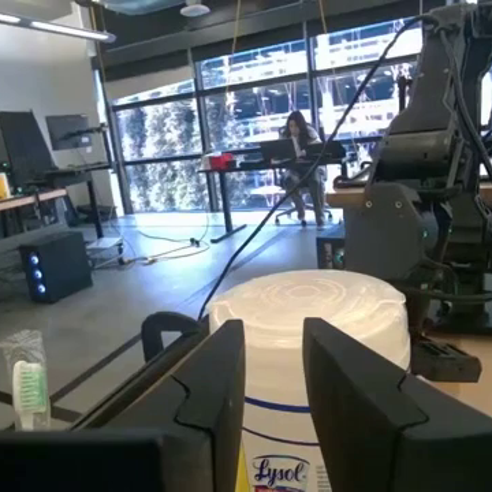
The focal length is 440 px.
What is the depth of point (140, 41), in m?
5.207
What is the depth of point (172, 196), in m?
5.497
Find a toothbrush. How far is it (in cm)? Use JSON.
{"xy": [29, 373], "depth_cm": 25.8}
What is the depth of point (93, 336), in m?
2.902
